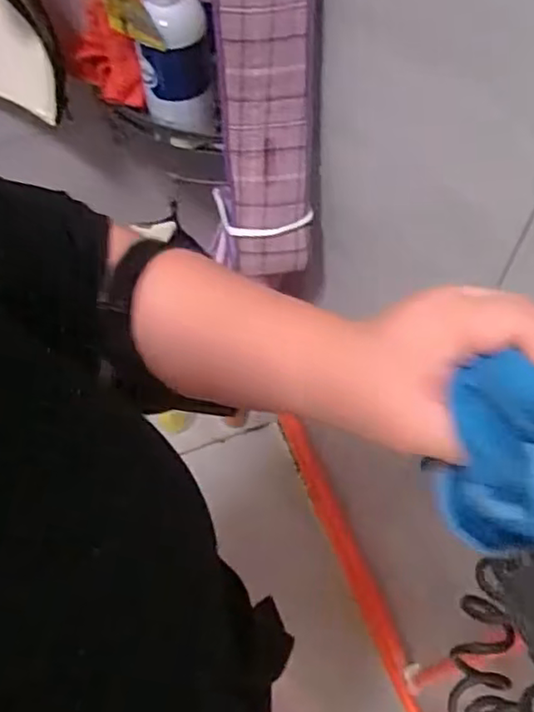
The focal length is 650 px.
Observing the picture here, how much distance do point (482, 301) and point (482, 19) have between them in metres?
0.253

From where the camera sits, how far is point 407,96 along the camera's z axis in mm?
519

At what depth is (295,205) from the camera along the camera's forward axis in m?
0.698

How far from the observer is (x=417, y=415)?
0.901ft

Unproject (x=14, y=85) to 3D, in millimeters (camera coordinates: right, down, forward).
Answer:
(-279, -300, 726)

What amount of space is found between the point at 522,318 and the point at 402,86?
335mm

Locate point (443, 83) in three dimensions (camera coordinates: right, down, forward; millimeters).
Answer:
(132, -204, 485)

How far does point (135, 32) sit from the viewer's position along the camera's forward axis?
2.116 ft

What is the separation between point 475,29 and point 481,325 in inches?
10.64

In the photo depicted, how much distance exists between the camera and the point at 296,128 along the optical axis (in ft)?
2.119

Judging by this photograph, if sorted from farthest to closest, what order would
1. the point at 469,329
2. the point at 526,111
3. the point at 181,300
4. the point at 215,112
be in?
the point at 215,112
the point at 526,111
the point at 181,300
the point at 469,329

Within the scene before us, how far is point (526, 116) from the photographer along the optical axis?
1.550ft

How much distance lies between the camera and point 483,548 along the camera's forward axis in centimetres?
30.7

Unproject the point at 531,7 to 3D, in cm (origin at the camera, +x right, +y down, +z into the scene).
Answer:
(15.7, -20.6, 38.3)

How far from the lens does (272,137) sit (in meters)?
0.649

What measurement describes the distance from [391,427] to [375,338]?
0.040m

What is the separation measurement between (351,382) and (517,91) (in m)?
0.289

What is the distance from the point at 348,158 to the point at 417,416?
40.5cm

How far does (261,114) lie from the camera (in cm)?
63.2

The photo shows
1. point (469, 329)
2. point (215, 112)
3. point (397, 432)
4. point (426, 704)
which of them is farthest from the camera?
point (426, 704)

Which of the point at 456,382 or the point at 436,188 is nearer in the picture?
the point at 456,382

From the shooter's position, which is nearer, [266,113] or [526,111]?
[526,111]

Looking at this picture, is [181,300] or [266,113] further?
[266,113]
